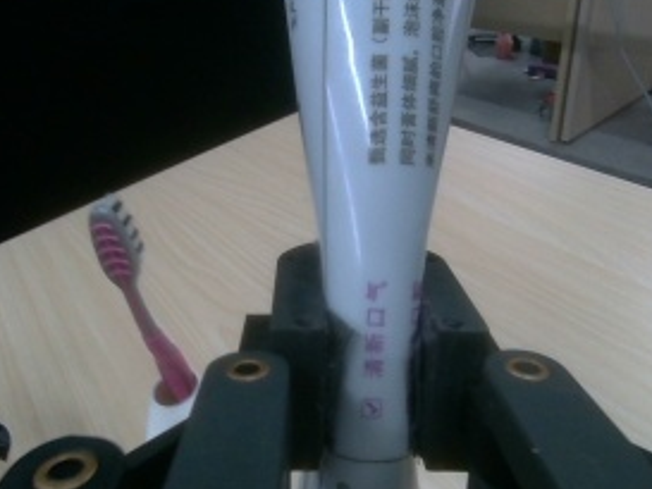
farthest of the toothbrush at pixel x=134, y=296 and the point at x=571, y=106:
The point at x=571, y=106
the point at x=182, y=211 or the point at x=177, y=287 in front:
The point at x=177, y=287
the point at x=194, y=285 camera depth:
420mm
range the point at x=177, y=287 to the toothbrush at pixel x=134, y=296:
241mm
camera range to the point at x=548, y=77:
2350mm
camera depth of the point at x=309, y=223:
468mm
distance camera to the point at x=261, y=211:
494mm
